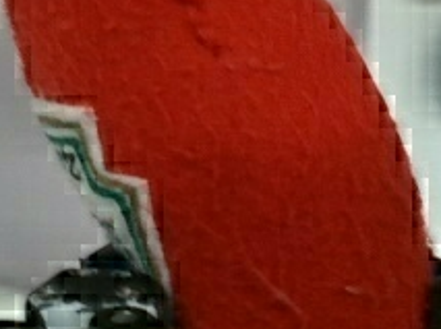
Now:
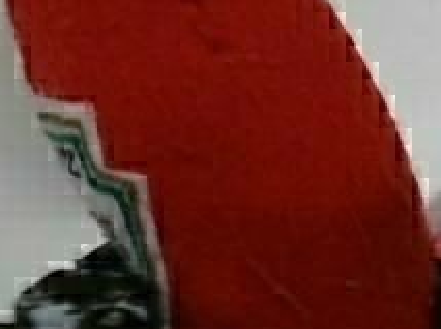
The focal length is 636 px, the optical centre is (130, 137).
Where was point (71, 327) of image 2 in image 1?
on the gripper
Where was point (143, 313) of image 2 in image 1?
on the gripper
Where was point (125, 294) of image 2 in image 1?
on the gripper
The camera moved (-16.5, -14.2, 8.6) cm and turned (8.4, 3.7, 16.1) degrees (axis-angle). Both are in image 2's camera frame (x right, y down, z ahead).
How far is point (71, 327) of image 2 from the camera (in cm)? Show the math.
Match in image 1: it moves with the camera, so can't triangulate
Depth by eye ≈ 10.6 cm
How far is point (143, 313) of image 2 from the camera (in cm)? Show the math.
Match in image 1: it moves with the camera, so can't triangulate
Depth by eye ≈ 11.4 cm
